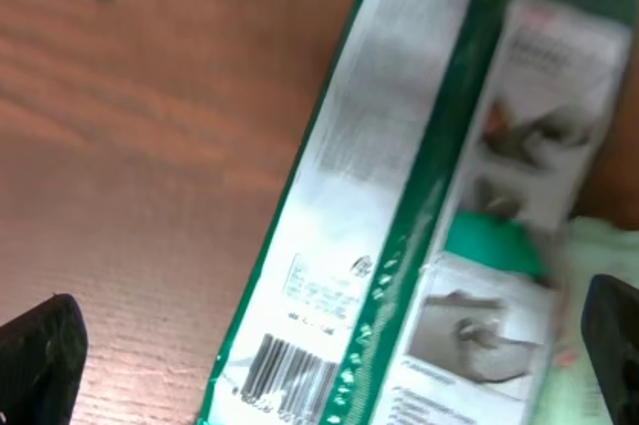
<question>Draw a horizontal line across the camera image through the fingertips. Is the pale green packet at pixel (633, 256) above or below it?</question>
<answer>The pale green packet at pixel (633, 256) appears above the fingertips in the camera image.</answer>
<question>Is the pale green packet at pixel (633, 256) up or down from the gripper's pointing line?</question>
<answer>Shift down.</answer>
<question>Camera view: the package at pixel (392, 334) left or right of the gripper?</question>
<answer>Right, I think.</answer>
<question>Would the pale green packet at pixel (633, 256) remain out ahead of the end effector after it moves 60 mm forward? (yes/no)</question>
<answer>yes</answer>
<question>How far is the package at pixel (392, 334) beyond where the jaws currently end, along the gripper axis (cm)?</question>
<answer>Around 9.2 cm to go.</answer>
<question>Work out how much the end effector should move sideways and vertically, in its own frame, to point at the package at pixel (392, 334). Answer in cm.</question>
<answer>The gripper should go 3.0 cm to the right and 9.2 cm down.</answer>
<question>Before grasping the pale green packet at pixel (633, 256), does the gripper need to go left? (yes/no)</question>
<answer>no</answer>
